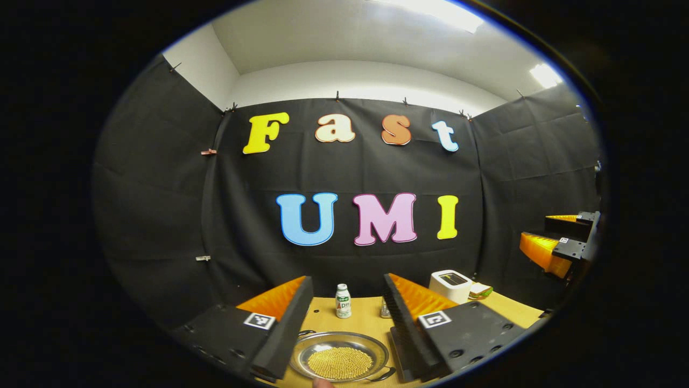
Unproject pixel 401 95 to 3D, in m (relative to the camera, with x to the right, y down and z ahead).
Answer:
(0.437, -0.890, 1.057)

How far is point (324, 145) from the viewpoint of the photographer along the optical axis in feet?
3.073

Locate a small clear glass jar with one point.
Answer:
[385, 309]

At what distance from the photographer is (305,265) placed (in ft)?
2.825

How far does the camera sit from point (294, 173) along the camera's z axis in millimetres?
912

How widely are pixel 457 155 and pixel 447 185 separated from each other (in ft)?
0.901

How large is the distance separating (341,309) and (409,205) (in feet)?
2.262

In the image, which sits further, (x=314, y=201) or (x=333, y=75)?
(x=333, y=75)

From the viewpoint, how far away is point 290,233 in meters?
0.876

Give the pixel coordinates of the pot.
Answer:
(339, 360)

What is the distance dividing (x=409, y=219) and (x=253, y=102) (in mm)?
1466

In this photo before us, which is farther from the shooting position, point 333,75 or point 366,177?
point 333,75

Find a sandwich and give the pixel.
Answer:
[480,291]

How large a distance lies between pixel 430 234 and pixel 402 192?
0.323 metres

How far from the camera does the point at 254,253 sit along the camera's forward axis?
82.6 centimetres

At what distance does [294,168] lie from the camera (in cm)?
91.5

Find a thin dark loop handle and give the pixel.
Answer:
(383, 374)

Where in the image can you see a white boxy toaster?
[451,284]

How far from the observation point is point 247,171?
90.3 centimetres

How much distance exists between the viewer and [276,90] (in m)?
1.040

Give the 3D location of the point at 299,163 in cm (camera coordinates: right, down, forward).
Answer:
(-25.0, -21.1, 92.0)

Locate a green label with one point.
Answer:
[342,299]
